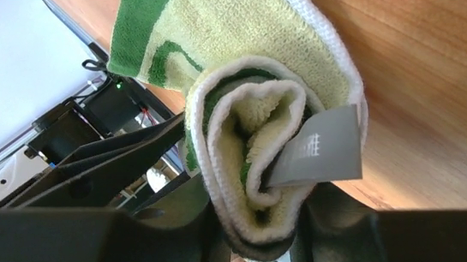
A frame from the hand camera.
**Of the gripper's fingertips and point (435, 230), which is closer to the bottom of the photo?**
point (435, 230)

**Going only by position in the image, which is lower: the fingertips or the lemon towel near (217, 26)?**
the fingertips

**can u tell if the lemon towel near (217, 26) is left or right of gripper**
left

